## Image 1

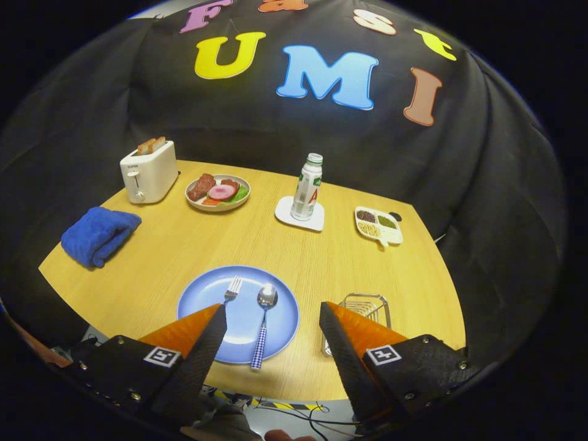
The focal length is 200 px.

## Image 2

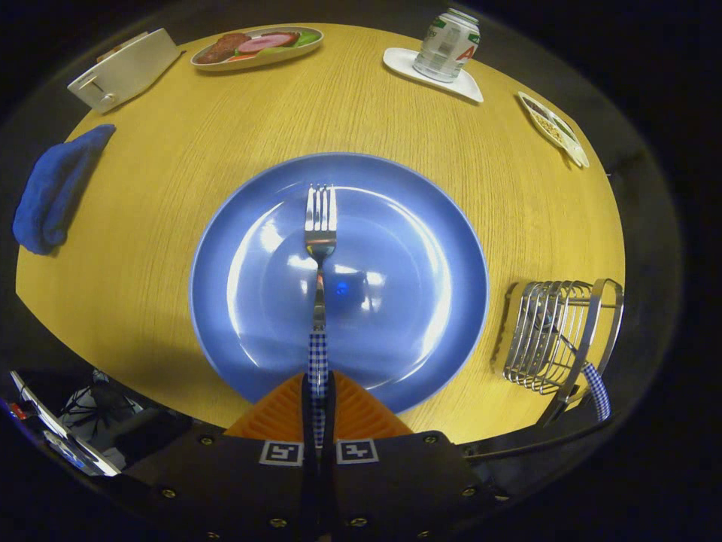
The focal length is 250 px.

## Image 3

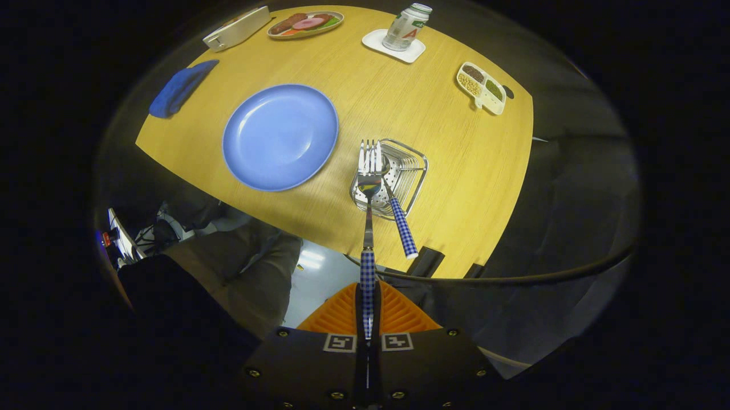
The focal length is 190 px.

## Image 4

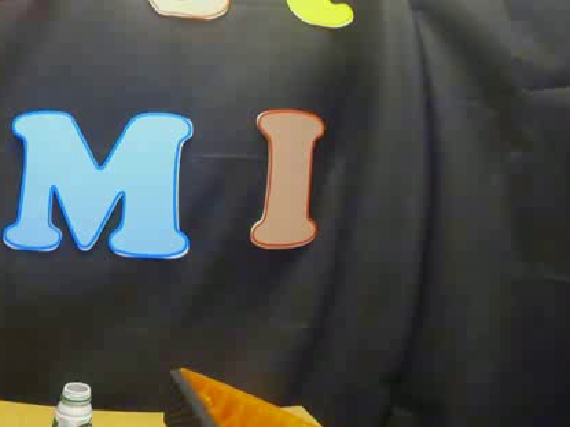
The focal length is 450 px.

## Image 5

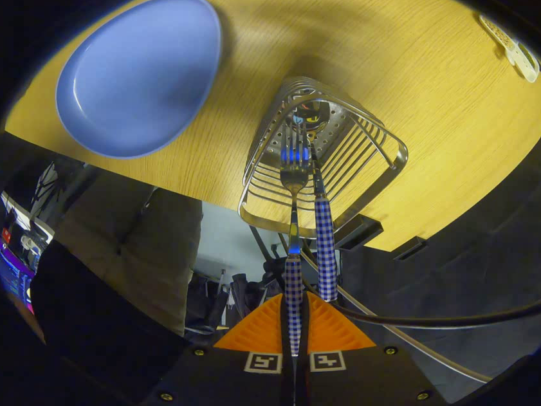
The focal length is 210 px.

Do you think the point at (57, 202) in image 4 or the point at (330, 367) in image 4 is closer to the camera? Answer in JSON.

{"result": "point at (57, 202) in image 4"}

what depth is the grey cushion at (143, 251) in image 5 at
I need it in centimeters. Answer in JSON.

{"result_cm": 36.3}

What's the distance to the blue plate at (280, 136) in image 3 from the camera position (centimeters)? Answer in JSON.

{"result_cm": 27.2}

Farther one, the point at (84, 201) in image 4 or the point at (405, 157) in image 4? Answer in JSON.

{"result": "point at (405, 157) in image 4"}

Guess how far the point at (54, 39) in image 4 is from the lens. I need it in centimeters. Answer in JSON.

{"result_cm": 71.0}

